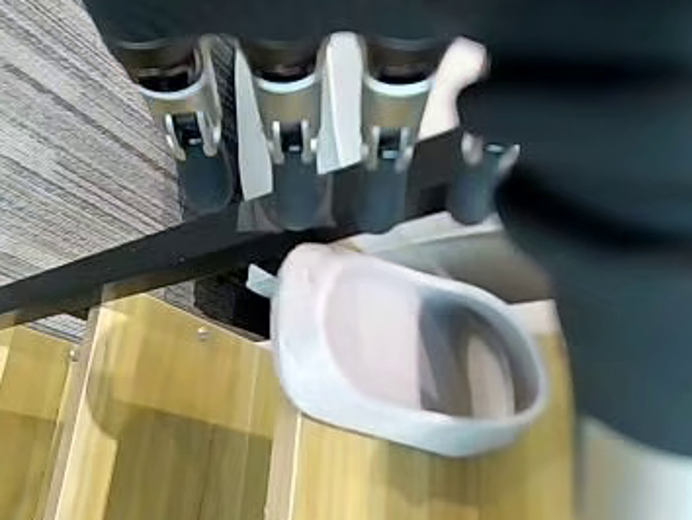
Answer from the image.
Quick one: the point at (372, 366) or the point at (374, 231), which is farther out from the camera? The point at (372, 366).
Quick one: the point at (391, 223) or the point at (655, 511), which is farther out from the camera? The point at (391, 223).
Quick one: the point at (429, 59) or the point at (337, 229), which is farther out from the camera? The point at (337, 229).
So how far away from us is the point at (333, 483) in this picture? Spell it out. Twenty-four centimetres.
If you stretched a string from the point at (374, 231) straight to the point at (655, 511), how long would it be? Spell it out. Eleven centimetres.
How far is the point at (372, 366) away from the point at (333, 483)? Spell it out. Five centimetres.
